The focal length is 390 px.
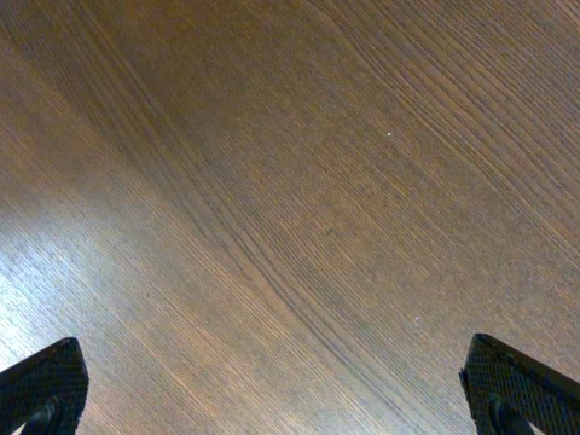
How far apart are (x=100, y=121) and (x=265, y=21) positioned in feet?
0.486

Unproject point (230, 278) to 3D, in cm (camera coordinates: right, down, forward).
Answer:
(-4.6, 4.7, 30.1)

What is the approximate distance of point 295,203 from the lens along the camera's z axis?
29.0 cm

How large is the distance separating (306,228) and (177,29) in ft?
0.583

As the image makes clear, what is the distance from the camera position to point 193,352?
30.9 centimetres

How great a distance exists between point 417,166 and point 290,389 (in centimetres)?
19.2

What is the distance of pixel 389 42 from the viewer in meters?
0.274

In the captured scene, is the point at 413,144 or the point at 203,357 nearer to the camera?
the point at 413,144

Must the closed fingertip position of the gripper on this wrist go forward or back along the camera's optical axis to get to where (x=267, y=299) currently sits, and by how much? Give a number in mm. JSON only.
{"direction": "forward", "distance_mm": 203}

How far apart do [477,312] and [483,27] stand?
19.6cm

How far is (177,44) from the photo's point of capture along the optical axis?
11.47 inches

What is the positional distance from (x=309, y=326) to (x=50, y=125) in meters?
0.261

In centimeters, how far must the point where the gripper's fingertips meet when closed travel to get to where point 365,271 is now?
20.1

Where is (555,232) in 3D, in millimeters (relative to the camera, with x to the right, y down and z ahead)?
(180, 10, 270)

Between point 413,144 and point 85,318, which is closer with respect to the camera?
point 413,144

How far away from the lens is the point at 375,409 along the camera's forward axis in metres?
0.295

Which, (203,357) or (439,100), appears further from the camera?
(203,357)

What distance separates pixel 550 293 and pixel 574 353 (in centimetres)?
4.6

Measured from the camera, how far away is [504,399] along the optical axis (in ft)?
0.264

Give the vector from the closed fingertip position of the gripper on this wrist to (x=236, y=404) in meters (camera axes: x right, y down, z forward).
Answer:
(-0.039, 0.114, 0.213)

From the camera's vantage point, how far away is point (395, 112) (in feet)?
0.907

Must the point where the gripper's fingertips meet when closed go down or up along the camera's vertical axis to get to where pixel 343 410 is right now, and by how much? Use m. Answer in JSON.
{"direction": "down", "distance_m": 0.113}

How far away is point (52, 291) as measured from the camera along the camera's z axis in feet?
1.052

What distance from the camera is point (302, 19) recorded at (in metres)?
0.279

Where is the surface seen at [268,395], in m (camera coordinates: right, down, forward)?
(-0.017, 0.139, 0.304)
